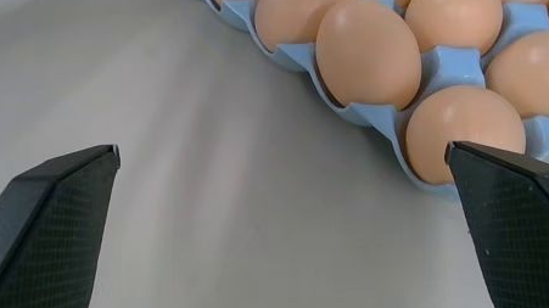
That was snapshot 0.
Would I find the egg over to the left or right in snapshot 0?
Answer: right
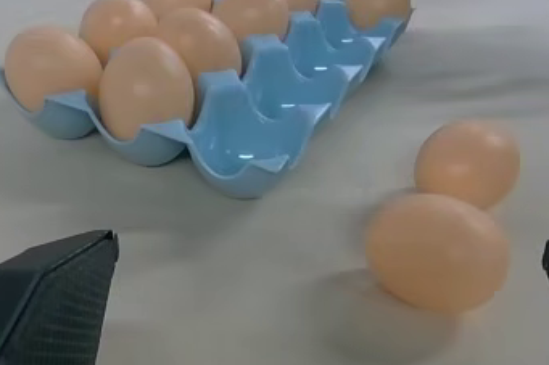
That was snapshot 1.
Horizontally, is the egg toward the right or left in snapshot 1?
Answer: left
